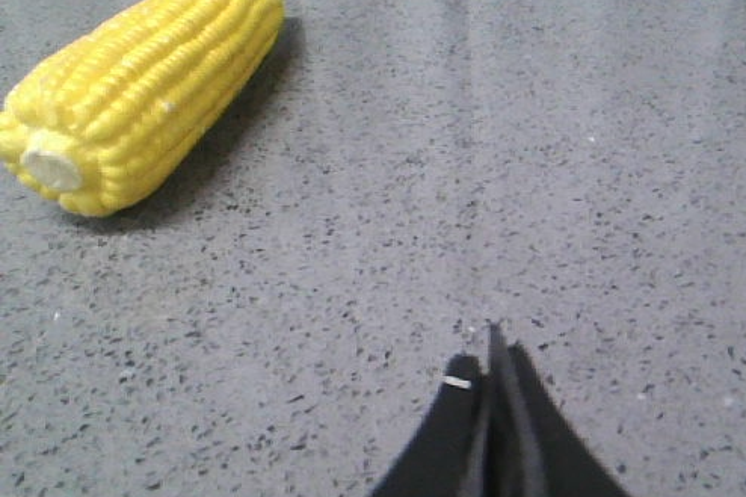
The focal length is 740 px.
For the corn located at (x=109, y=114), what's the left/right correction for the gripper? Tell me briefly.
Close to 0.113m to the left.
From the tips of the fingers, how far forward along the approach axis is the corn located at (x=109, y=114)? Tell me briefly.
About 0.118m.
